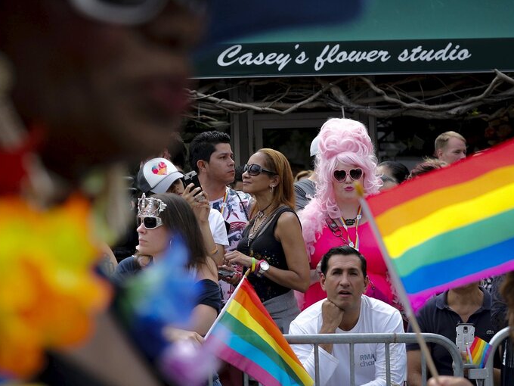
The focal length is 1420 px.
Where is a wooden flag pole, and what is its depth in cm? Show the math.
Location: (397, 281)
Edges: (357, 182), (435, 377)
Apparent size = √((435 − 357)² + (377 − 182)²) = 210 px
True size ≈ 59.0 cm
Distance from the camera = focal length × true size / apparent size = 1420 × 59.0 / 210 = 399.0 cm
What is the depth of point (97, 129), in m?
2.85
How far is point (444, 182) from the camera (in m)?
4.44
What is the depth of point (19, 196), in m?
2.83
